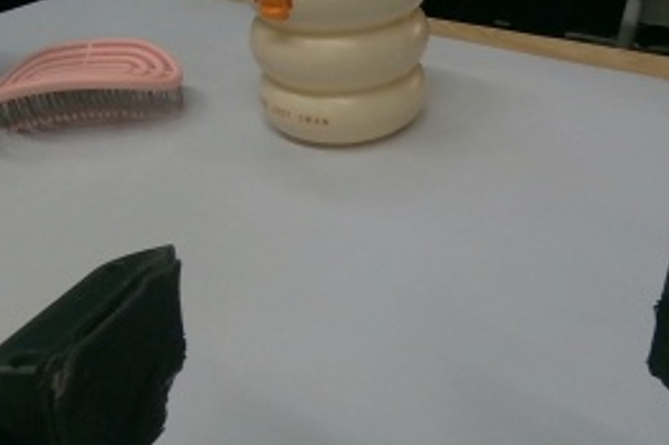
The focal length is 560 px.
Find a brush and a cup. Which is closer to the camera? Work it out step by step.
Brush: pixel (75, 85), depth ≈ 32.9 cm
Cup: pixel (337, 39), depth ≈ 27.8 cm
Depths: 27.8 < 32.9
Answer: cup
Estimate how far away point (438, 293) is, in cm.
22.5
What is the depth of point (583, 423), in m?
0.178
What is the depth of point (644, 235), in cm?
24.8
